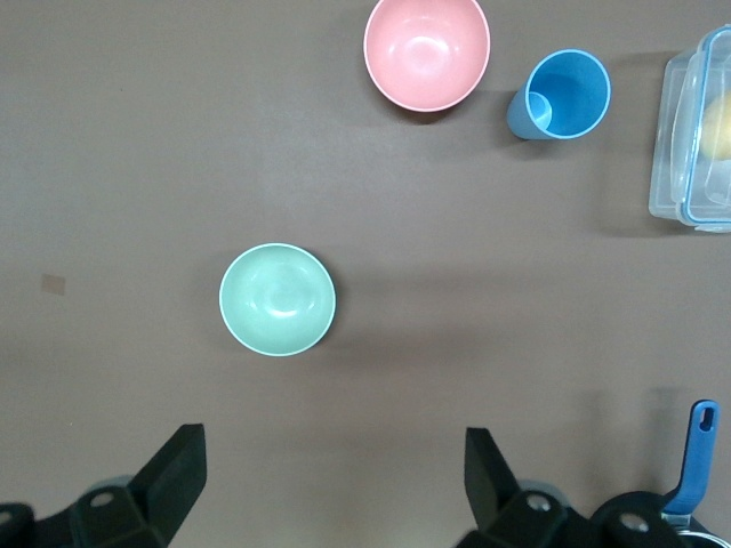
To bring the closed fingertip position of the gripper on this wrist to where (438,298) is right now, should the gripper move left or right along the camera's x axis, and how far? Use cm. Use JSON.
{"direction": "right", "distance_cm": 10.0}

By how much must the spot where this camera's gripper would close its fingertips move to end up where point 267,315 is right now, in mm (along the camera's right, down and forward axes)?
(-117, -9, 397)

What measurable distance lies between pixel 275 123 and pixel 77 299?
1.127ft

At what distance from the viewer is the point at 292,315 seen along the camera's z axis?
0.563 m

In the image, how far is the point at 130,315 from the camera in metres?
0.572

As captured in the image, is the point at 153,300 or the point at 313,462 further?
the point at 313,462

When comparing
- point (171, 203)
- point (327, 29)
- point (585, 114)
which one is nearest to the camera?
point (585, 114)

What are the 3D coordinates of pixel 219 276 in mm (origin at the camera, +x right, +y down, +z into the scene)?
(-190, 1, 565)

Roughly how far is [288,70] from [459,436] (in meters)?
0.518

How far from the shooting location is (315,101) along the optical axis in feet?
1.729

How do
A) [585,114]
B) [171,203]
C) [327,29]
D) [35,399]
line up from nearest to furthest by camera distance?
[585,114] → [327,29] → [171,203] → [35,399]

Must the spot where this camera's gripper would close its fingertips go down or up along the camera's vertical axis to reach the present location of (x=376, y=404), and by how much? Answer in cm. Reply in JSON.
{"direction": "down", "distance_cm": 11.3}

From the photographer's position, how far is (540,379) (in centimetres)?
58.5

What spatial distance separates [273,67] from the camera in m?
0.521

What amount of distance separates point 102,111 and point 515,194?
0.513 metres

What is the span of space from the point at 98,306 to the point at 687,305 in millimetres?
763

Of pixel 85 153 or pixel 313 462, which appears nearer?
pixel 85 153

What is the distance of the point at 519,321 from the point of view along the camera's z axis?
0.571m

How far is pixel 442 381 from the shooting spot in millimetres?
586

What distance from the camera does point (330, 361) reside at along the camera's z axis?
0.584 m

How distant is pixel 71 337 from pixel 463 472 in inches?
21.90

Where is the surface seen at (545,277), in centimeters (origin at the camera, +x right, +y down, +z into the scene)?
(22.5, 0.3, 56.2)

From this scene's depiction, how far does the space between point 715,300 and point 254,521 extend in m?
0.690

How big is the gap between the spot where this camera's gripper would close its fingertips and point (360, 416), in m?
0.450

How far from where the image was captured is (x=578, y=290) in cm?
56.5

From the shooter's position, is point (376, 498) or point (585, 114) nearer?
point (585, 114)

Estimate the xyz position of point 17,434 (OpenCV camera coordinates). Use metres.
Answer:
(-0.480, 0.217, 0.599)
